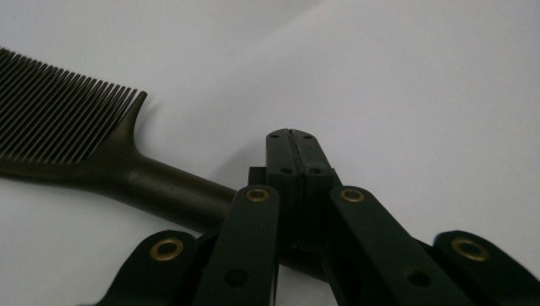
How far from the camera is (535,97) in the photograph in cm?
14.5

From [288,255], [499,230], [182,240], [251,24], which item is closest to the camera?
[182,240]

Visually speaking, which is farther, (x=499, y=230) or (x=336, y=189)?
(x=499, y=230)

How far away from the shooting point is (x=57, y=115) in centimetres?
9.9

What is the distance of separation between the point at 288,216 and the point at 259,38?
0.096 m

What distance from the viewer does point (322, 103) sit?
0.129 meters

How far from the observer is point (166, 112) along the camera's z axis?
0.387 feet

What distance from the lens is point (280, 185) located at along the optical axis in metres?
0.078

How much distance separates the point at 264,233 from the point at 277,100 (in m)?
0.080

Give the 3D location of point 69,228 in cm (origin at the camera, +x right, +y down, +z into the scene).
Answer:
(-7.1, 2.7, 9.8)

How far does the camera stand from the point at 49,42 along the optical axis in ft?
0.407

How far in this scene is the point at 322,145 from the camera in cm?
12.1

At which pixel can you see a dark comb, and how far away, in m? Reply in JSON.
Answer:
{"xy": [96, 153], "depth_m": 0.092}

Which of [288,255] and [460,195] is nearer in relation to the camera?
[288,255]

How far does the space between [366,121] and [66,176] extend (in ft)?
0.403

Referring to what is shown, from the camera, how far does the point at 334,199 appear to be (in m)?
0.072

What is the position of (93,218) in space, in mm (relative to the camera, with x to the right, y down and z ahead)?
(-64, 24, 100)

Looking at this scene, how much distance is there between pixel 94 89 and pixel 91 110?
14mm
